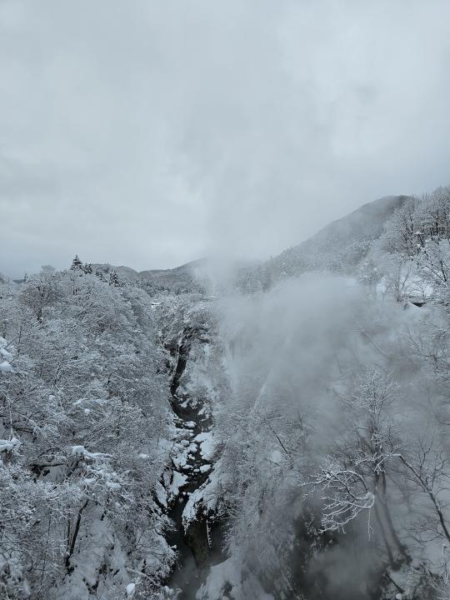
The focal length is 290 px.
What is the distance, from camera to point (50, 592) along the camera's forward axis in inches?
502

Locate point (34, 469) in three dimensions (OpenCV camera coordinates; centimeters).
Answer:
(-895, 797, 1349)

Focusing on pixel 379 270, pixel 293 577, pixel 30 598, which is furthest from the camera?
pixel 379 270

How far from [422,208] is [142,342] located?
2059 inches

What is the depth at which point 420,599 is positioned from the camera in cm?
1466

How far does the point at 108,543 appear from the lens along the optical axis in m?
17.6

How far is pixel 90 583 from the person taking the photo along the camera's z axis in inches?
599

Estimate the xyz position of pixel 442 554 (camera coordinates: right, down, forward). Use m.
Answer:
(10.09, 11.79, 13.30)

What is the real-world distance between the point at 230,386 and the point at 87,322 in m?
28.2

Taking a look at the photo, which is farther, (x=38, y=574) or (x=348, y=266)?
(x=348, y=266)

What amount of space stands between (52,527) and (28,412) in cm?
578

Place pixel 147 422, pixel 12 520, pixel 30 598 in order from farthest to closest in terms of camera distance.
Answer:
1. pixel 147 422
2. pixel 30 598
3. pixel 12 520

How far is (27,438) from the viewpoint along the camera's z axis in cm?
1229

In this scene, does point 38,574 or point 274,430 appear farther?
point 274,430

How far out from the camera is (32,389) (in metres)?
10.6

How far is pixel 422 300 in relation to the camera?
3275 centimetres

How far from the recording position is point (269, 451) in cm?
2628

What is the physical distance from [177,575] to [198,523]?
180 inches

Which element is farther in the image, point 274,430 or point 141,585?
point 274,430

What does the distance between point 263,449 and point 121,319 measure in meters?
18.3

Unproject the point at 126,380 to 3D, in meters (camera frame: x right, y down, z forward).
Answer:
(-7.57, 6.17, 22.02)

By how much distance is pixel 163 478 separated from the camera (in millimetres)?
28750

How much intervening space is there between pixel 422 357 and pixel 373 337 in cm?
957
